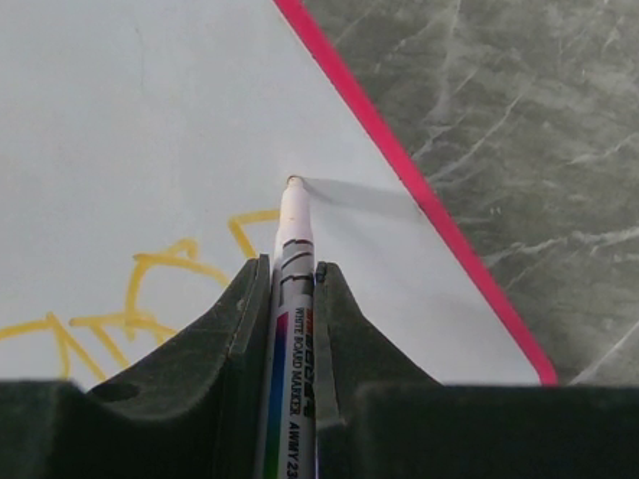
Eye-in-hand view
From the viewpoint of this photo, the white marker pen near (290, 287) is 12.9 cm away.
The distance between the camera and pixel (95, 101) comes out to 17.4 cm.
The image puts pixel (411, 228) at a depth of 20.0 cm.
The camera's distance to pixel (583, 69) is greater than its distance to pixel (269, 326) by 14.3 cm.
Between pixel (371, 127) and pixel (632, 235), the lens is nearest to pixel (371, 127).
Relative to the camera, pixel (5, 269) sits at a depth of 19.7 cm.
